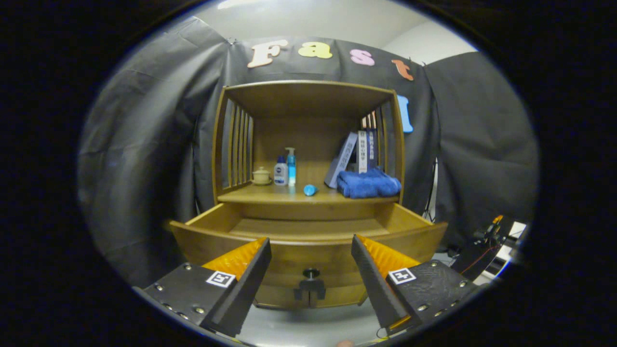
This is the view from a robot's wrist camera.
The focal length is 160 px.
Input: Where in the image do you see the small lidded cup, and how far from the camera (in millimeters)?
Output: (261, 175), 597 mm
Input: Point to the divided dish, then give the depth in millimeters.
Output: divided dish not visible
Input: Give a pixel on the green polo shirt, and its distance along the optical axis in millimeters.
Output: not in the image
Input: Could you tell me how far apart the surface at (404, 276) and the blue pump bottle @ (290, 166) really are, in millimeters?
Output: 610 mm
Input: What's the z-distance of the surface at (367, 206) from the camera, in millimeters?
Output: 497 mm
